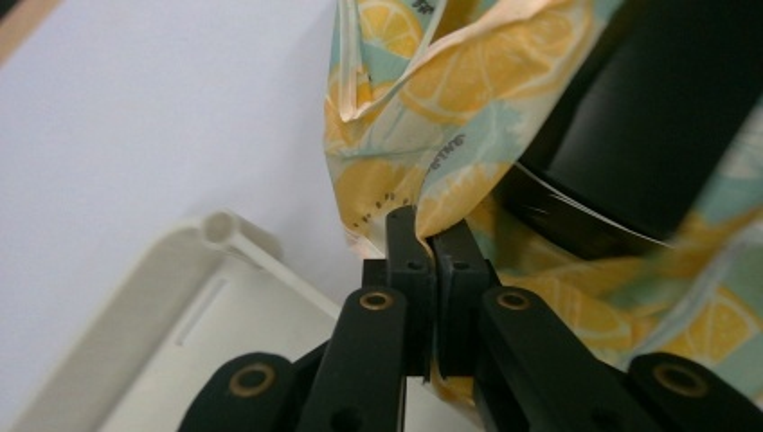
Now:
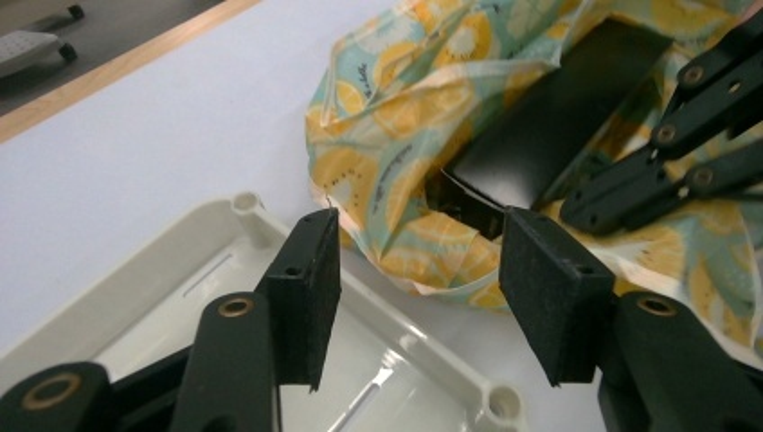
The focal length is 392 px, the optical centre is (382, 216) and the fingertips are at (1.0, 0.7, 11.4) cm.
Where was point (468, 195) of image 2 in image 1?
[562, 201]
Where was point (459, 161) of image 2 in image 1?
[555, 152]
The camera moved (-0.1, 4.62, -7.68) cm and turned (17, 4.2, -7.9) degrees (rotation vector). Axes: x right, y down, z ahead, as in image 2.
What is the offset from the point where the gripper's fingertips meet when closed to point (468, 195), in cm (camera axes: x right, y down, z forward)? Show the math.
Match in image 1: (562, 201)
Lens distortion: small
With the camera's turn undone = (562, 201) rotated by (-17, -4.2, 7.9) degrees = (527, 342)
Shift in y = 342 − 195 = 147 px
Pixels from centre = 342 − 216 = 126 px
Depth = (focal length × move down − pixels from centre × move ahead) ÷ shift = (392 × 4.62 − 126 × (-7.68)) ÷ 147 = (1811.04 − (-967.68)) ÷ 147 = 2778.72 ÷ 147 = 18.9 cm
Right of the camera = (x − centre x) × depth ÷ focal length = (468 − 382) × 18.9 ÷ 392 = 4.1 cm
Down from the camera = (y − centre y) × depth ÷ focal length = (195 − 216) × 18.9 ÷ 392 = -1.0 cm
Offset = (right, down, depth) − fingertips = (4.1, -1.0, 18.9) − (1.0, 0.7, 11.4) = (3.1, -1.7, 7.5) cm
If I closed now, would that point be between the fingertips? no
